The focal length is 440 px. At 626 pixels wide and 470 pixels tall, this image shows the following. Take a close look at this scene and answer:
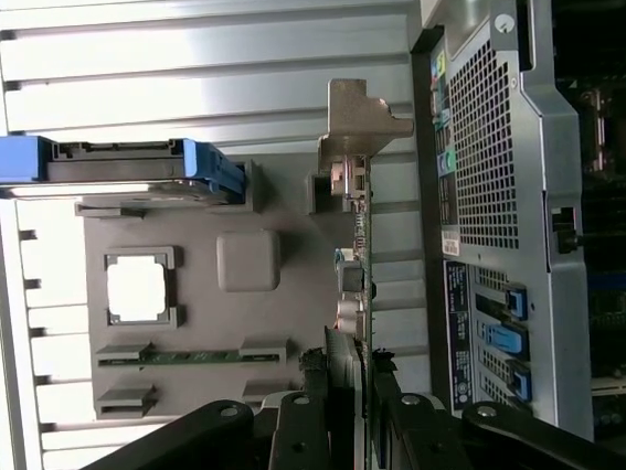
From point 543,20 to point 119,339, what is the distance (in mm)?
350

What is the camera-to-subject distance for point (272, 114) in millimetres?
352

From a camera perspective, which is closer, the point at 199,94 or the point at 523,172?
the point at 523,172

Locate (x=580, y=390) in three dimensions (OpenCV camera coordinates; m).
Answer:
(0.116, 0.068, 0.183)

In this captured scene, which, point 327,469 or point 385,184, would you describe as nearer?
point 327,469

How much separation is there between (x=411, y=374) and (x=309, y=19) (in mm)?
300

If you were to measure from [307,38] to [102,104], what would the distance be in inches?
6.86

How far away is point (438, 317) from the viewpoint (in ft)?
1.101

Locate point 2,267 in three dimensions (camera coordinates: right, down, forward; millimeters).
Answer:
(-252, 27, 355)

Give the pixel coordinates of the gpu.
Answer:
(352,271)

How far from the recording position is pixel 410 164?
351mm

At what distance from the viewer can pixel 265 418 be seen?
0.106 m

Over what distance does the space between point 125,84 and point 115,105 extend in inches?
0.74

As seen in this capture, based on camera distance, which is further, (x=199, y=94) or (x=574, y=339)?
(x=199, y=94)

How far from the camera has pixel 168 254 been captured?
0.336 meters

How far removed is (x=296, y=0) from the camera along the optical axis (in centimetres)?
34.9

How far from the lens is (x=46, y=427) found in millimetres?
360

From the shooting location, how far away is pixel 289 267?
34.8cm
